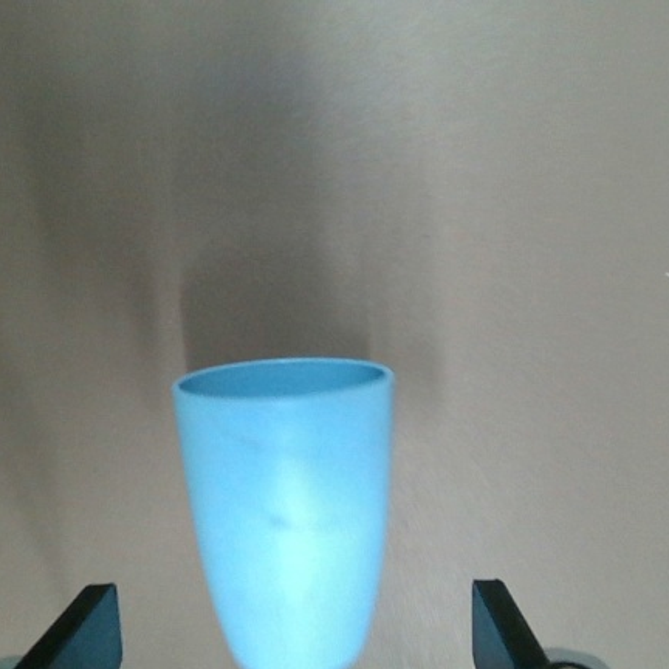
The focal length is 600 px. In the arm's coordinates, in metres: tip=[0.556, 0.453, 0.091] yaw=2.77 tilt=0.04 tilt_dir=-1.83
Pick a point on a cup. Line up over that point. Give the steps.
Cup: pixel (287, 437)
Spot straight below the gripper: (300, 570)
Offset right in the image ≈ -0.003 m
Offset up in the image ≈ 0.041 m
Image right, in the arm's axes = (cos(yaw), sin(yaw)) = (cos(2.77), sin(2.77)) = (-0.932, 0.363)
Image up, in the arm's axes = (-sin(yaw), cos(yaw)) = (-0.363, -0.932)
Move = offset right × image right + offset up × image up = -0.003 × (-0.932, 0.363) + 0.041 × (-0.363, -0.932) = (-0.012, -0.039) m
Goal = tip + move = (0.556, 0.453) + (-0.012, -0.039) = (0.544, 0.414) m
Length of the move = √((-0.012)² + (-0.039)²) = 0.041 m
Lined up before moving (within 0.02 m)? 0.041 ≥ 0.02, so no
